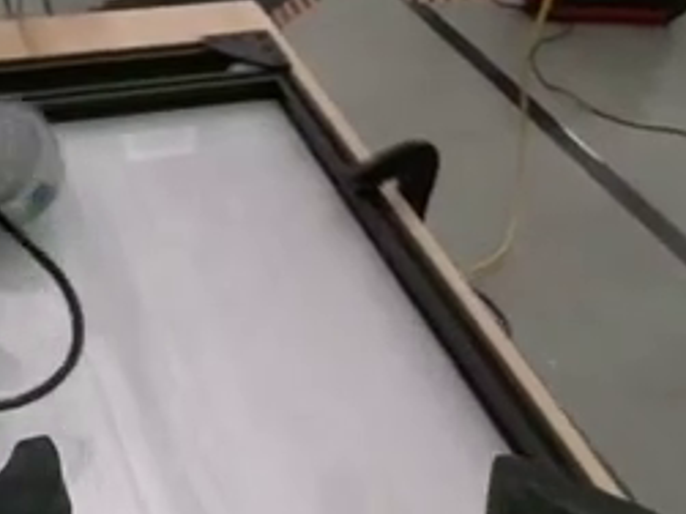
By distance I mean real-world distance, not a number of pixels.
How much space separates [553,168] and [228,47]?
1.637 m

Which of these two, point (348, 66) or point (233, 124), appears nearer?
point (233, 124)

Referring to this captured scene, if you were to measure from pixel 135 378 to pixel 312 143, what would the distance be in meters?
0.258

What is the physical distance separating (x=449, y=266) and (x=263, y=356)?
0.453 feet

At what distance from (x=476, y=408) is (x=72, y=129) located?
360mm

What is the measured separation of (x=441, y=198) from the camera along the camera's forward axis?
2.091 meters

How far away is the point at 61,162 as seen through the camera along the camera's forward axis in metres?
0.569

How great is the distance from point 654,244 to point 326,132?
5.169ft

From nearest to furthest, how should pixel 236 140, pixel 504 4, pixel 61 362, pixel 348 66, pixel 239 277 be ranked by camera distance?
pixel 61 362 < pixel 239 277 < pixel 236 140 < pixel 348 66 < pixel 504 4

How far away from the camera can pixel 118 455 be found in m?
0.432

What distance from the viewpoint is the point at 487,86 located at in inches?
99.19

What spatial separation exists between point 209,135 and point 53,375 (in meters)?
0.262

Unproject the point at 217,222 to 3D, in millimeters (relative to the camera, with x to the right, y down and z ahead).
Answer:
(-85, -22, 587)

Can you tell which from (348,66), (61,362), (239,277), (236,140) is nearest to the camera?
(61,362)

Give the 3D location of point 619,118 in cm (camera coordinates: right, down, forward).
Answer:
(70.5, -35.3, 247.6)

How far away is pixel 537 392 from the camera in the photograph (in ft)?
1.621

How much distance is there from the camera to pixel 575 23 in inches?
113.43

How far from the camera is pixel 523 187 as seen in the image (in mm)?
2171

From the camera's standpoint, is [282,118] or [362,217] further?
[282,118]

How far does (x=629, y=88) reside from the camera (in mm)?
2614

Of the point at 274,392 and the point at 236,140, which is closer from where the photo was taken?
the point at 274,392

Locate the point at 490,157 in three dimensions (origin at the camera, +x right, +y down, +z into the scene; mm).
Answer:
(346, -237, 2252)

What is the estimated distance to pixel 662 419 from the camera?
1.674 metres
